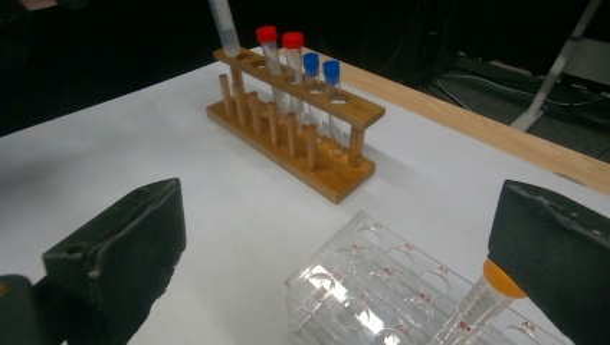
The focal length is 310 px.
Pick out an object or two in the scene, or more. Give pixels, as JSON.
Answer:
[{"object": "clear rack", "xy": [360, 286]}]

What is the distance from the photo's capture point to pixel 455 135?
0.408m

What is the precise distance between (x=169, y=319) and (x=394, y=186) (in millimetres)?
248

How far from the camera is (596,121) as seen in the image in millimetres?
1490

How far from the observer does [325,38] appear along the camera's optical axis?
1.681 meters

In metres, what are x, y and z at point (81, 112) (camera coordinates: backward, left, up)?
(-0.458, 0.329, 0.087)

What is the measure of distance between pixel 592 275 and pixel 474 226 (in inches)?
10.39

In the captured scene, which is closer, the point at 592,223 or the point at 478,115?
the point at 592,223

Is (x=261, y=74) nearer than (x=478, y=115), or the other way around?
(x=261, y=74)

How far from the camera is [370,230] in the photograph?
0.698 feet

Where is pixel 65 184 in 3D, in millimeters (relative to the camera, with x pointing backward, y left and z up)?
(-348, 268, -14)

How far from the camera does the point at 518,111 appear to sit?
1.588m

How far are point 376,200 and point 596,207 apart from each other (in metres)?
0.223

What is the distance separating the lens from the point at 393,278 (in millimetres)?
189

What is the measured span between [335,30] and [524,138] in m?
1.382

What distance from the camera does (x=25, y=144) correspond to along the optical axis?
40.3 centimetres

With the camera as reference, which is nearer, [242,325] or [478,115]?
[242,325]

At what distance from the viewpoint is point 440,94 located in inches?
67.53
